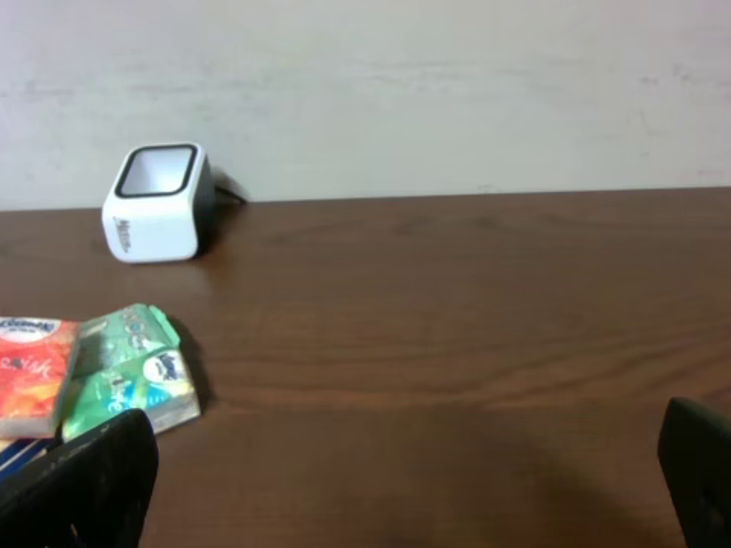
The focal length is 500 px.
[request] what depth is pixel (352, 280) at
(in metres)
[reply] About 0.450 metres.
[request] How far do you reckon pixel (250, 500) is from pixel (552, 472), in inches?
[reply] About 6.5 inches.
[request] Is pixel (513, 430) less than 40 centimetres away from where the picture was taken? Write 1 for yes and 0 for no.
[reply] 1
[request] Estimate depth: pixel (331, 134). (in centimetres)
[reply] About 57.5 centimetres.
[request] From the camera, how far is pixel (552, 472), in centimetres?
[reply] About 26.4 centimetres.
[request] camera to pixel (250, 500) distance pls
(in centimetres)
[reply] About 27.0 centimetres.
